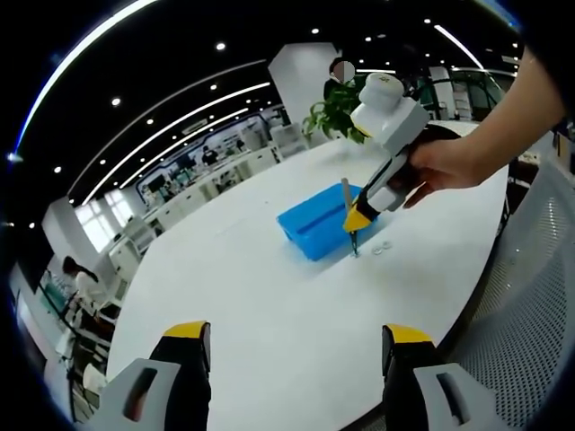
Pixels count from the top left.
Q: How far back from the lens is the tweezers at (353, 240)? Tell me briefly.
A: Along the camera's viewing axis, the tweezers at (353, 240) is 10.7 inches out.
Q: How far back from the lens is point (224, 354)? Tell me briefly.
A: Along the camera's viewing axis, point (224, 354) is 8.4 inches out.
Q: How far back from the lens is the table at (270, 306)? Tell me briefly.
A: Along the camera's viewing axis, the table at (270, 306) is 10.4 inches out.
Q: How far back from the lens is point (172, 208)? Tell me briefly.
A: Along the camera's viewing axis, point (172, 208) is 88.3 inches out.
